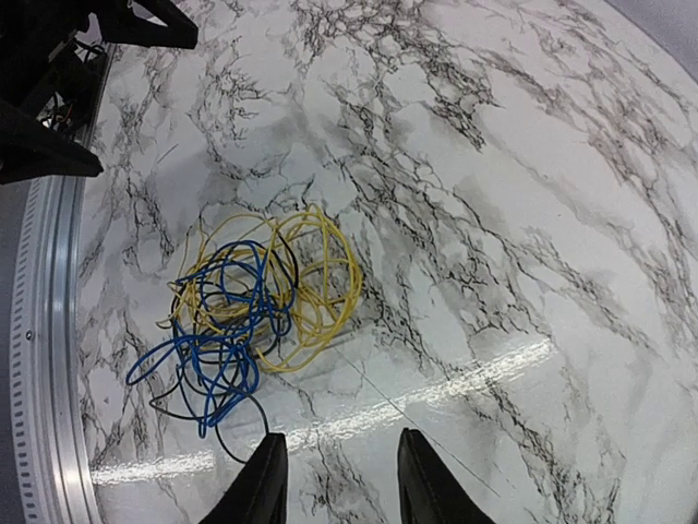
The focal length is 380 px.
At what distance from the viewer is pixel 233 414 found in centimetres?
22.8

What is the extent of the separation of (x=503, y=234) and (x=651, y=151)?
0.583 ft

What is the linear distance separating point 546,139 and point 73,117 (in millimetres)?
587

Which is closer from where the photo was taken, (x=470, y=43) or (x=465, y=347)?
(x=465, y=347)

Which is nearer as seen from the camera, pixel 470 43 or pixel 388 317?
pixel 388 317

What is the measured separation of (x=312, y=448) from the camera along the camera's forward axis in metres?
0.211

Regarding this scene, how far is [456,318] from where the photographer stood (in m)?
0.226

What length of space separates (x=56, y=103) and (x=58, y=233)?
26.0 centimetres

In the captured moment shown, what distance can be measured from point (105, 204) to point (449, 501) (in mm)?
397

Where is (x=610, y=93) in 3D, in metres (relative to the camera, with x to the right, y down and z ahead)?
(0.259, -0.159, 0.273)

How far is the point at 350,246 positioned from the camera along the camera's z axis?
261mm

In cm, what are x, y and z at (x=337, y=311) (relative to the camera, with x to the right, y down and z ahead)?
(-0.2, 3.4, 24.3)

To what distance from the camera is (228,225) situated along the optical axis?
28.9 centimetres

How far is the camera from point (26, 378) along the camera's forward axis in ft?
0.904

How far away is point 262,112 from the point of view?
0.336 m

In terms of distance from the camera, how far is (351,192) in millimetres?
278

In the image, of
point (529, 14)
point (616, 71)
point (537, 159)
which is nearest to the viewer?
point (537, 159)
